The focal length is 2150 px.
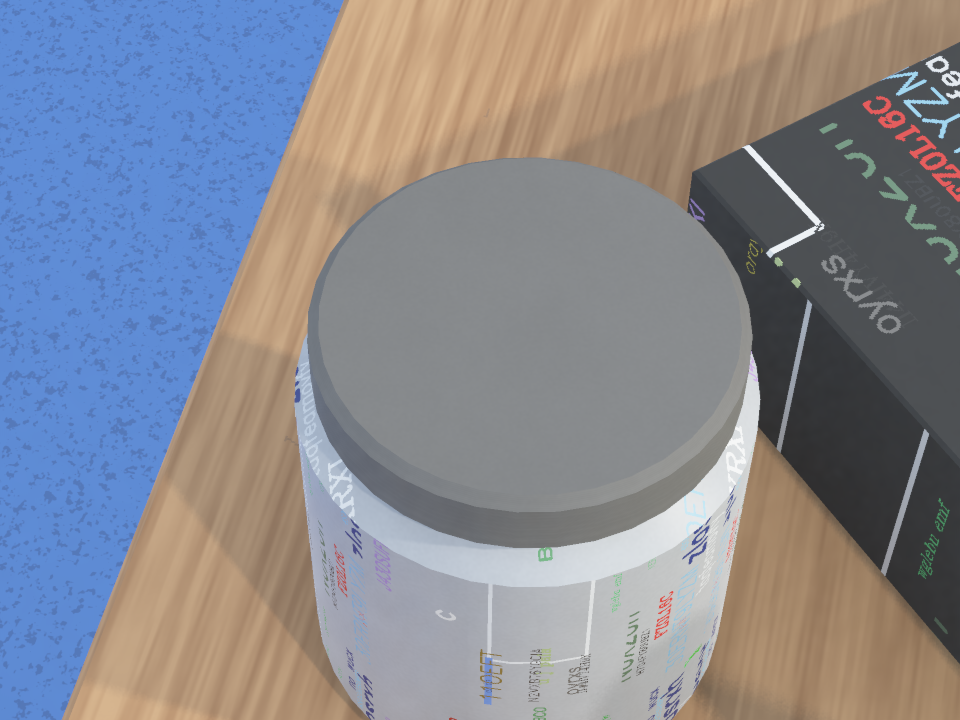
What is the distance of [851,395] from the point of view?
0.426m

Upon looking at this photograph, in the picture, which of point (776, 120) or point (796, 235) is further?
point (776, 120)

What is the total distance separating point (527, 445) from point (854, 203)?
0.400 feet

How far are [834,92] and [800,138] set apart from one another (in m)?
0.087

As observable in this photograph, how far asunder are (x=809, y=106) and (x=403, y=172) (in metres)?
0.102

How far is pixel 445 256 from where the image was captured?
14.63 inches

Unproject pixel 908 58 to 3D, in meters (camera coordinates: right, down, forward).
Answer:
(0.107, -0.075, 0.537)

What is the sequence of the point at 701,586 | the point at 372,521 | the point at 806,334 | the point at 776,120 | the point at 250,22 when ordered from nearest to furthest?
the point at 372,521 < the point at 701,586 < the point at 806,334 < the point at 776,120 < the point at 250,22

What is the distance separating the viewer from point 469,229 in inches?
14.77

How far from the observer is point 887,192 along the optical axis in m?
0.440

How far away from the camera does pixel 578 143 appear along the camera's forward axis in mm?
520

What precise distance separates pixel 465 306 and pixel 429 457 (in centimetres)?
3.1

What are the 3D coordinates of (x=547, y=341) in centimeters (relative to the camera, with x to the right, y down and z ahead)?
(1.1, -0.3, 36.1)

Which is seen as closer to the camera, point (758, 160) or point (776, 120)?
point (758, 160)

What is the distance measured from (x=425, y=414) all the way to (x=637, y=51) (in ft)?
0.693

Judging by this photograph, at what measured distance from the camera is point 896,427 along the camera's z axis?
41.5cm

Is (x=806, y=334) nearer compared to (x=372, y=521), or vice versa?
(x=372, y=521)

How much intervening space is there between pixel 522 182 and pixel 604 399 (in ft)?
0.161

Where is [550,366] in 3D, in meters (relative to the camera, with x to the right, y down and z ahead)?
(0.012, 0.001, 0.358)

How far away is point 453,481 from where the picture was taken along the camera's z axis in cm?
34.4

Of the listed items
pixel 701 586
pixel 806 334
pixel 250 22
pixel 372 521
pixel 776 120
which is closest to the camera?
pixel 372 521

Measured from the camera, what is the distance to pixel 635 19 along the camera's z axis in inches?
21.46

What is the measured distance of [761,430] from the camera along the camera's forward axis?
46.9cm
